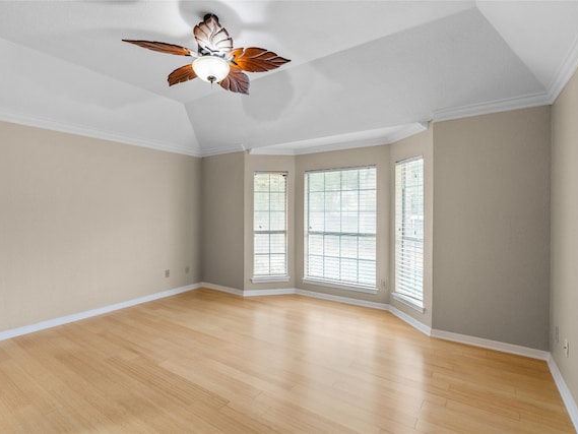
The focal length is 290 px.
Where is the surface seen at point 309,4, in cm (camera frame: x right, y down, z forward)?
(14, -154, 213)

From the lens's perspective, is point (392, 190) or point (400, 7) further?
point (392, 190)

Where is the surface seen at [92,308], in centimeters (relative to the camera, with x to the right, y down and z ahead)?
(-268, 125, 396)

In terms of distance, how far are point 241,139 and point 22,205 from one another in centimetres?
290

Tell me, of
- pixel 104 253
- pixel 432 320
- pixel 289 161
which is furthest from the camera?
pixel 289 161

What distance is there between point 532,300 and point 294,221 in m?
3.19

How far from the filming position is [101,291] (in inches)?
160

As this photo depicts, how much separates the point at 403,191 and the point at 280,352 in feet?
8.36

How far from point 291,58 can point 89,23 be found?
5.59 ft

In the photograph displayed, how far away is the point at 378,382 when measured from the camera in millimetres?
2427

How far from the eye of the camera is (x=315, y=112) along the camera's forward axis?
3.73 m

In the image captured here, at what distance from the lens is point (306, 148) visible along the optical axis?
4.79 meters

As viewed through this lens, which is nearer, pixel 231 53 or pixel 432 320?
pixel 231 53

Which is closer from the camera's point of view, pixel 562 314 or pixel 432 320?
pixel 562 314

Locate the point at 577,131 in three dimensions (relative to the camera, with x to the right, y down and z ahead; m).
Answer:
(2.02, -0.60, 2.11)

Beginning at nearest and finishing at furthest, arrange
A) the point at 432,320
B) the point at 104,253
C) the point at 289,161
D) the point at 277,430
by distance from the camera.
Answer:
the point at 277,430 → the point at 432,320 → the point at 104,253 → the point at 289,161

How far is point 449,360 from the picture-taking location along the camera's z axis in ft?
9.17

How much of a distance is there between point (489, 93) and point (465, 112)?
0.86ft

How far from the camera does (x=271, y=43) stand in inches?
102

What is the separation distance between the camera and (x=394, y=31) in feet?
7.96

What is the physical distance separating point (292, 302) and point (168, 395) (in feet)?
8.24

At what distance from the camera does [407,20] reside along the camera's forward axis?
2288 mm

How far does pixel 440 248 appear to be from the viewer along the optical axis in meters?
3.26
